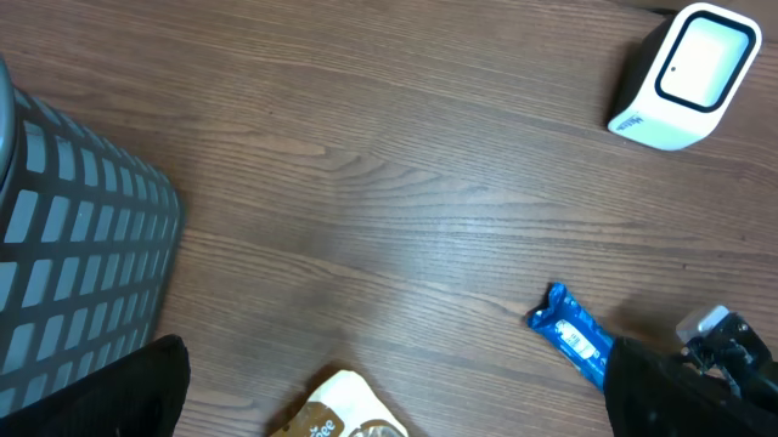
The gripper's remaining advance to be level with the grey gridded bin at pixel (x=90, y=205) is 15 centimeters.
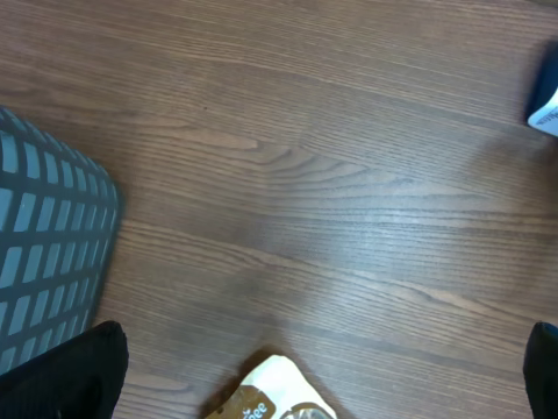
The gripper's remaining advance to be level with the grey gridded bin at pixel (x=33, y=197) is 15 centimeters.
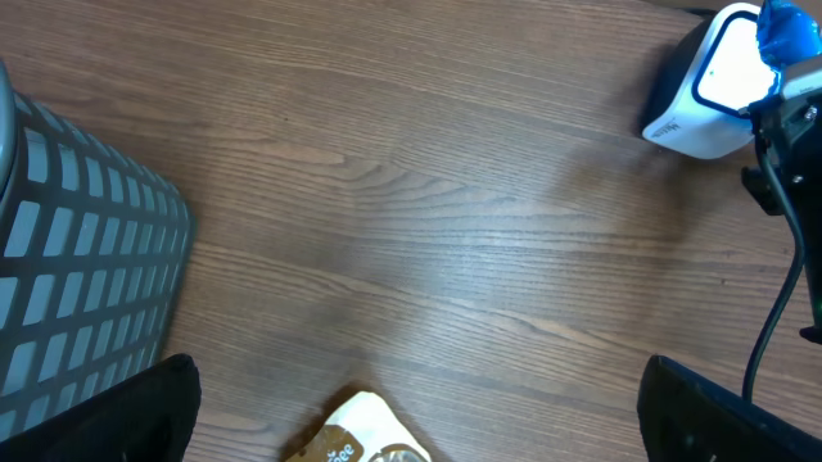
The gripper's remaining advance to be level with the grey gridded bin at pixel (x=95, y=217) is 15 centimeters.
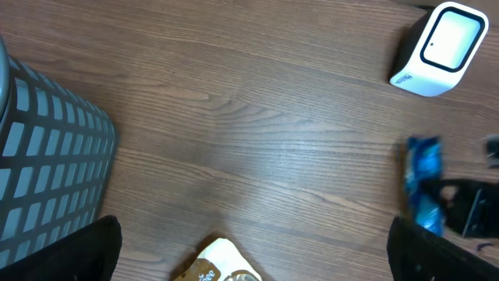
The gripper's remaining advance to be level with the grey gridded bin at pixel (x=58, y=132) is 15 centimeters.
